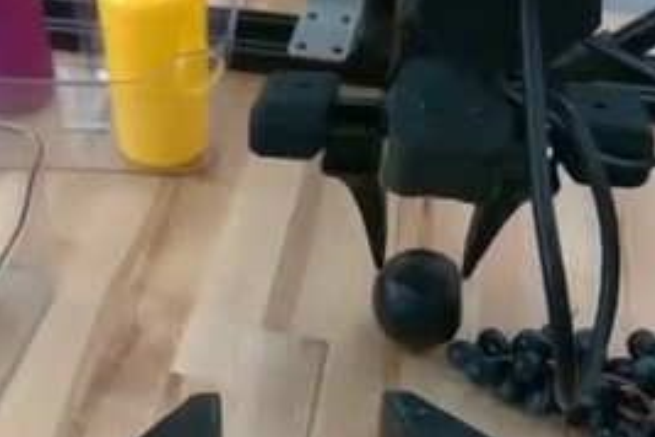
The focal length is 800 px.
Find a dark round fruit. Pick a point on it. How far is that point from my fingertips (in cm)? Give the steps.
Where the fingertips would meet: at (308, 421), depth ≈ 11.0 cm
Dark round fruit: at (415, 290), depth ≈ 44.9 cm
Ahead = object depth − fingertip depth = 44.9 − 11.0 = 33.9 cm
Right of the fingertips ≈ 9.2 cm
Down from the fingertips ≈ -1.4 cm
Distance = √(ahead² + right² + down²) = √(33.9² + 9.2² + (-1.4)²) = 35.2 cm
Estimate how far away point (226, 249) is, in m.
0.54
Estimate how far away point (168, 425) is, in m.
0.09
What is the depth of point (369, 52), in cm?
65.3
